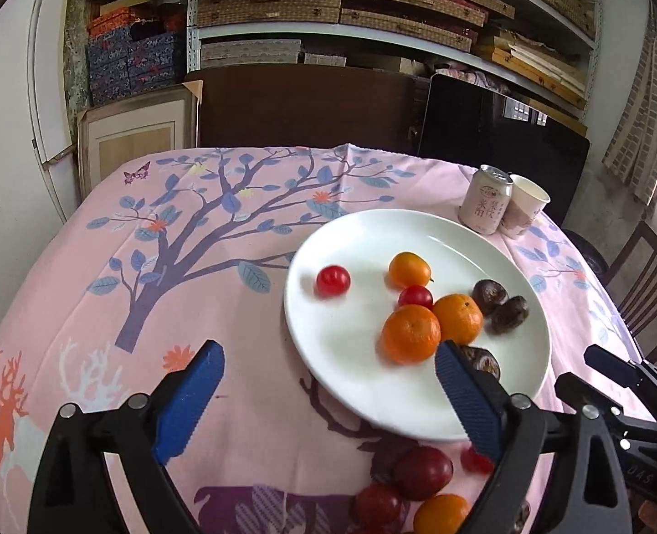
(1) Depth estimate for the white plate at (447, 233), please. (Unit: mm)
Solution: 314 mm
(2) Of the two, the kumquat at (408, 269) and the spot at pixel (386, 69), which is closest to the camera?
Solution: the kumquat at (408, 269)
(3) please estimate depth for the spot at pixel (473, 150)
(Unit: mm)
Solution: 949 mm
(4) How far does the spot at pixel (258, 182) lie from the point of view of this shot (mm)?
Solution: 405 mm
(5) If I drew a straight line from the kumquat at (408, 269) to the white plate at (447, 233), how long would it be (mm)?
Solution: 106 mm
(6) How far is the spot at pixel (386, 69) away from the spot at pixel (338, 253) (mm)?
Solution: 1010 mm
